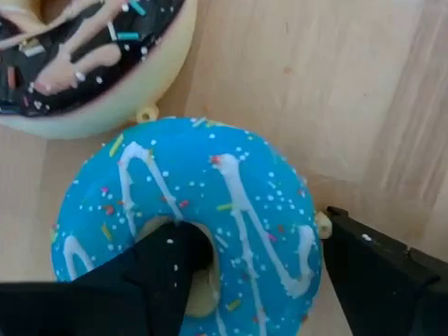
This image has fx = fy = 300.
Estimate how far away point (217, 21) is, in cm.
10.3
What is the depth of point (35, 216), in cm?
11.4
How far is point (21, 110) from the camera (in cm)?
8.0
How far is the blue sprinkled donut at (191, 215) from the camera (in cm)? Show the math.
Real span ≈ 7.7 cm
Opposite edges: (73, 180), (320, 273)
Span in pixels = sqrt((320 - 73)^2 + (273 - 180)^2) = 264 px
Distance from the camera = focal length * real span / span in pixels = 300 * 7.7 / 264 = 8.8 cm
